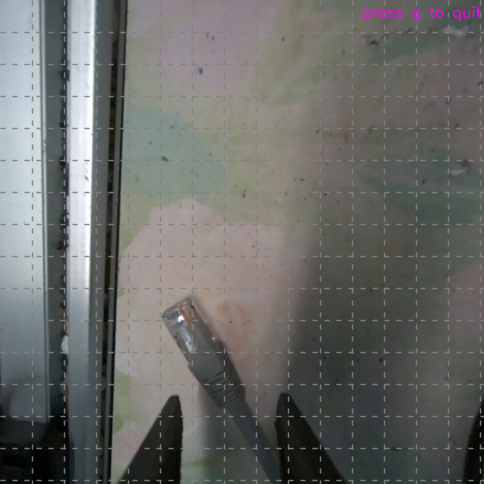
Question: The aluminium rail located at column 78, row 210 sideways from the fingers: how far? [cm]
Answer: 5.4 to the left

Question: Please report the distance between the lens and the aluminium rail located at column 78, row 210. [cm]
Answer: 10.3

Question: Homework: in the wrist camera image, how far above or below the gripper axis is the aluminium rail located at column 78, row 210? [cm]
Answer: 5.4 up

